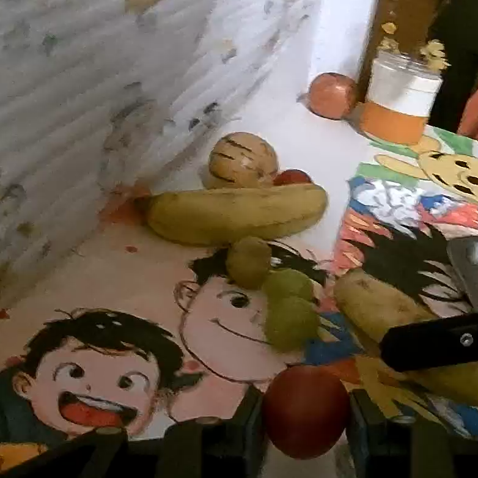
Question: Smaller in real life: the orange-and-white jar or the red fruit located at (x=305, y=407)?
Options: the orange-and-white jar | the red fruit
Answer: the red fruit

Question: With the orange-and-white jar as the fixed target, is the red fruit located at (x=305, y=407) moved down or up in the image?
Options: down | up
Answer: up

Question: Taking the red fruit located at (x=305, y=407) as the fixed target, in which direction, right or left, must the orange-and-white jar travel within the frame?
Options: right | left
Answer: left

